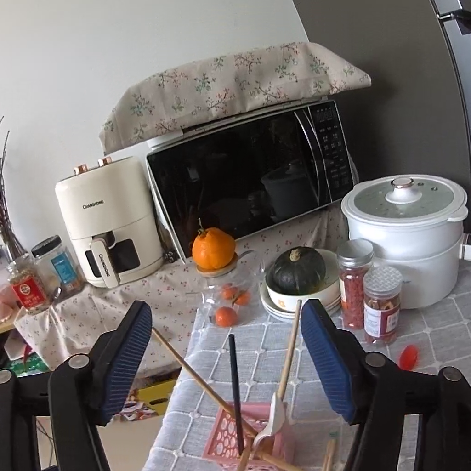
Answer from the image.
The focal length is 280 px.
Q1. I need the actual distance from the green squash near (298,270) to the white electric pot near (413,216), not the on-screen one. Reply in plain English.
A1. A straight line from the green squash near (298,270) to the white electric pot near (413,216) would be 21.5 cm long.

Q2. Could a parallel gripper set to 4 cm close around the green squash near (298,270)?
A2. Nope.

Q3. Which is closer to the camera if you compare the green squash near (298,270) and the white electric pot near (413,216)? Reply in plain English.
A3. Comparing the green squash near (298,270) with the white electric pot near (413,216), the nearer to the camera is the white electric pot.

